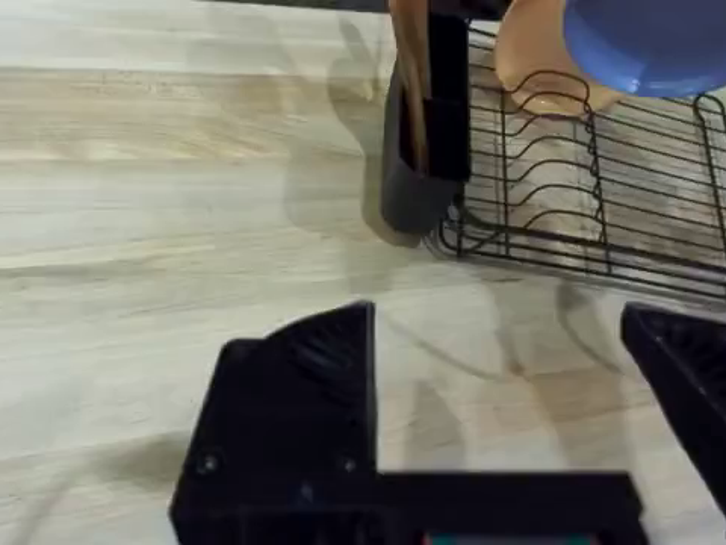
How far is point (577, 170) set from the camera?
0.590m

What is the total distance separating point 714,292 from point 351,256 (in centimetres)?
39.7

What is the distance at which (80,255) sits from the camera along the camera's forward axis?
0.435 meters

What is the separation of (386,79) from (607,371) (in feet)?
1.195

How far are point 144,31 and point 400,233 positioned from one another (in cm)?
30.7

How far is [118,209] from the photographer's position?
45.6cm

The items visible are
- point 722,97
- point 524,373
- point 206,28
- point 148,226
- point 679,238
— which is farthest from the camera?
point 722,97

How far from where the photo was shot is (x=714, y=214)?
61.9 centimetres

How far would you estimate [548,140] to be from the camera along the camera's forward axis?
59.5 centimetres

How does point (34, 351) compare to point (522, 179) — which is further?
point (522, 179)

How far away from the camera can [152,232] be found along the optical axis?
456 mm

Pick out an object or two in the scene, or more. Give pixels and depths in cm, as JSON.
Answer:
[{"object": "orange-tan dish", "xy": [543, 68], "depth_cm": 57.2}]

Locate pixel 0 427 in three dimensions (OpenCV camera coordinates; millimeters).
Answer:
(-246, 105, 380)

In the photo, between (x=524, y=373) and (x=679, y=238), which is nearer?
(x=524, y=373)

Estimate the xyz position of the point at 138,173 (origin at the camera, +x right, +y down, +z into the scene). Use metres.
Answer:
(-0.189, -0.083, 0.472)

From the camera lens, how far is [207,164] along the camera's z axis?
1.609 ft

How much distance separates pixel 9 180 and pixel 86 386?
0.178 meters

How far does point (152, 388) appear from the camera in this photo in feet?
1.351
